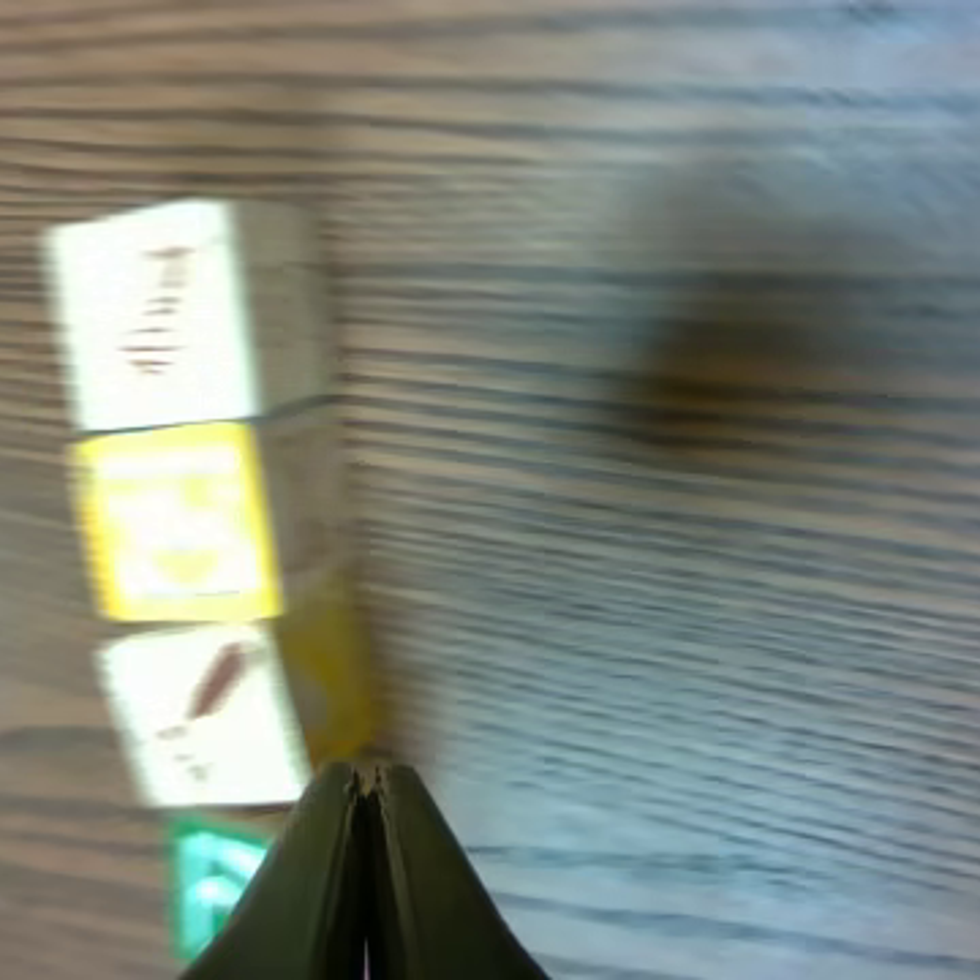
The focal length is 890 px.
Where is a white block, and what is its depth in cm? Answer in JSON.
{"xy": [186, 281], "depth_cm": 12.2}
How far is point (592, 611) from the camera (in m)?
0.141
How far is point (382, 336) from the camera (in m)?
0.144
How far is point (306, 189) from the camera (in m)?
0.144
